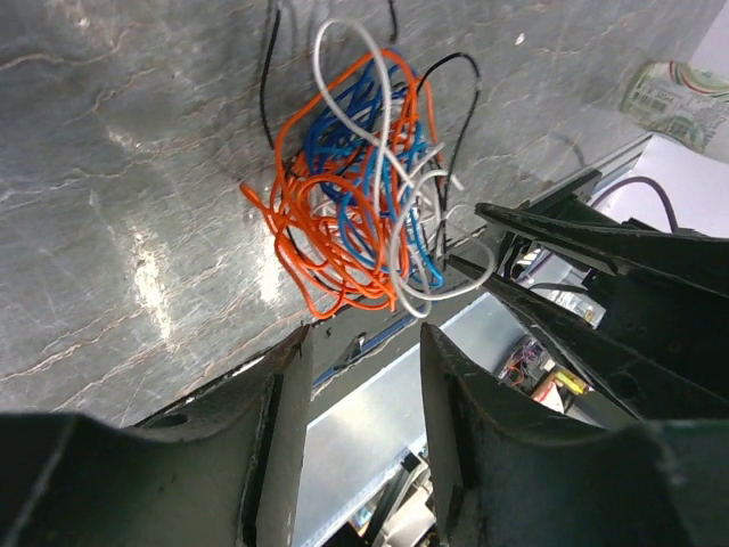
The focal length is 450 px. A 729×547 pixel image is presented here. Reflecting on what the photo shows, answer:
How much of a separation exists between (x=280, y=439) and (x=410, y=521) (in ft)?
3.258

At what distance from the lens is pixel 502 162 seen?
32.7 centimetres

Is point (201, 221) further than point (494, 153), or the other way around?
point (494, 153)

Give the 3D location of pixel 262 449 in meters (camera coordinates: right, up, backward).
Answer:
(-0.020, -0.032, -0.081)

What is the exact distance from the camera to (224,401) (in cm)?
8.4

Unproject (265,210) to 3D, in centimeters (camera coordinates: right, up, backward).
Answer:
(-4.1, 2.5, -17.5)

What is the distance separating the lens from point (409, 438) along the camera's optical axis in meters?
0.679

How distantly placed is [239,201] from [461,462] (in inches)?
4.97

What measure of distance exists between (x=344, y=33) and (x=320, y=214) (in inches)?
2.85

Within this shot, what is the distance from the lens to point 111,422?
0.626ft

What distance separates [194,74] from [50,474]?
124 millimetres

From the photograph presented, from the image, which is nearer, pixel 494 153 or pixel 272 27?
pixel 272 27

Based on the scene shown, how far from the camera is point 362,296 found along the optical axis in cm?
29.2

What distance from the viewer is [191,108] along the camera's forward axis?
13.4 centimetres

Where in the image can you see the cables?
[362, 218]

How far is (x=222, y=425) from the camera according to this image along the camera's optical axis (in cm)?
6.8

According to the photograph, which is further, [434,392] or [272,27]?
[272,27]

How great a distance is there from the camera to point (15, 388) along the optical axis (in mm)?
148
